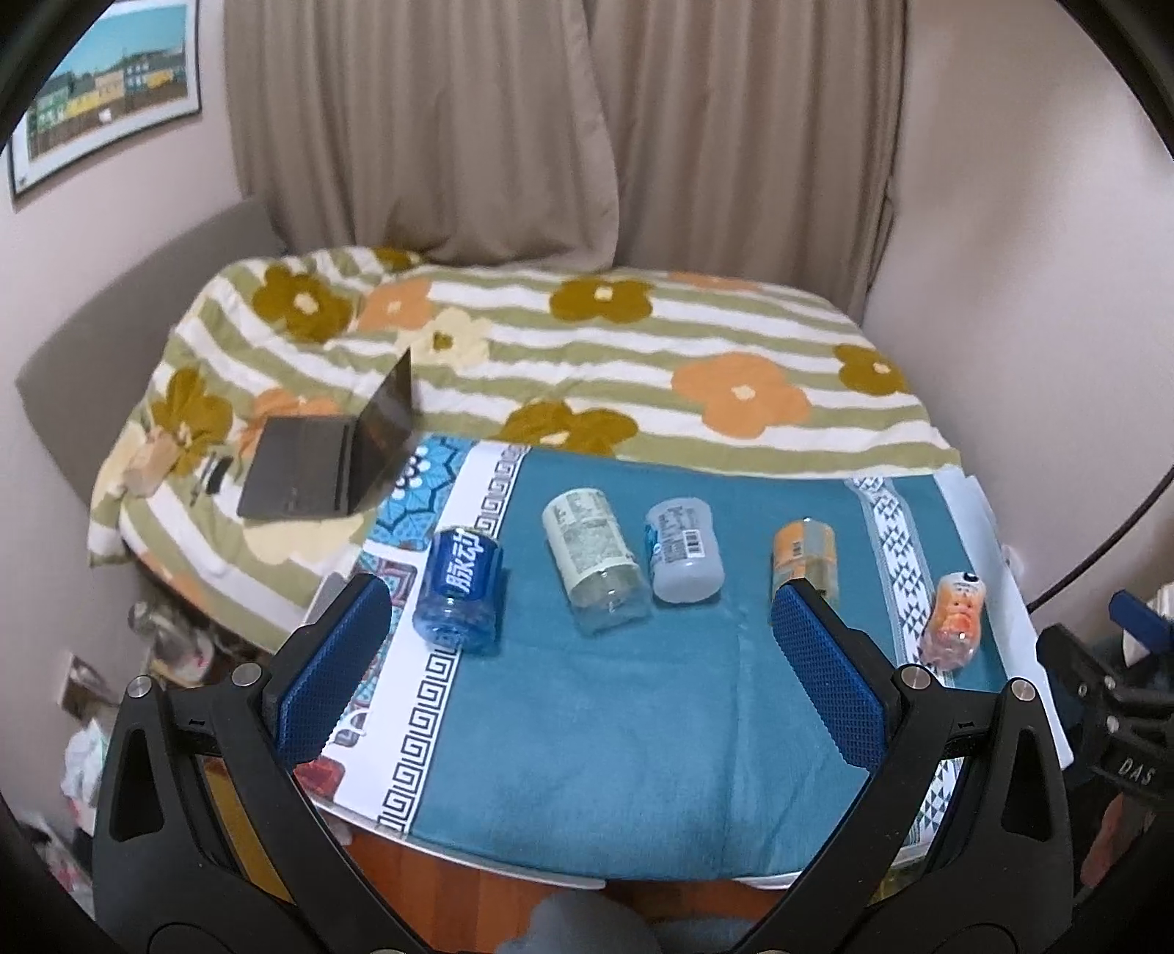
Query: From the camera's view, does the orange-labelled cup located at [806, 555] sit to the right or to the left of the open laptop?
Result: right
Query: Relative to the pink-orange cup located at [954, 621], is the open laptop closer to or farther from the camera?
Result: farther
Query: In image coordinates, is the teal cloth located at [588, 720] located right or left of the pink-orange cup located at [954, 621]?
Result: left
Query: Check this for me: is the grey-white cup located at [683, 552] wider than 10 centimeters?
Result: Nope.
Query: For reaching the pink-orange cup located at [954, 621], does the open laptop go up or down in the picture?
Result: down
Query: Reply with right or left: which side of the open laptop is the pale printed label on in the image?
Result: right
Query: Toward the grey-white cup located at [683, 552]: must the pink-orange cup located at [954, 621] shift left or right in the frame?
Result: left
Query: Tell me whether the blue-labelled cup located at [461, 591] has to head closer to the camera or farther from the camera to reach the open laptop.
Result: farther
